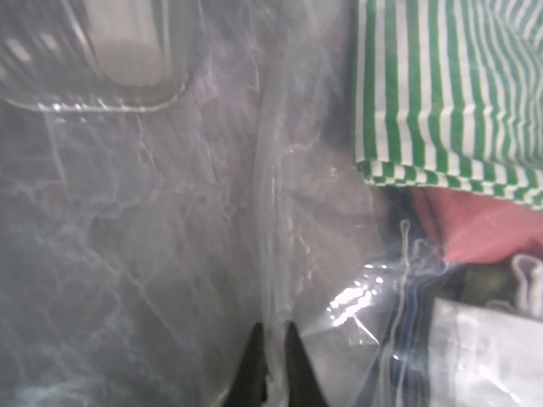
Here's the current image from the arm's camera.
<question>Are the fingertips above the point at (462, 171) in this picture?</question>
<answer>No.</answer>
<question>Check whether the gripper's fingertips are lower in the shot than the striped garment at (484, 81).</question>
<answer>Yes.</answer>
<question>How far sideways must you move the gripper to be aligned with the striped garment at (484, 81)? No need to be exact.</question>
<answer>11 centimeters right, more or less.</answer>
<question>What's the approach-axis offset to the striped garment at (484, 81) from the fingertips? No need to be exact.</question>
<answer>The striped garment at (484, 81) is 7 centimeters ahead.</answer>
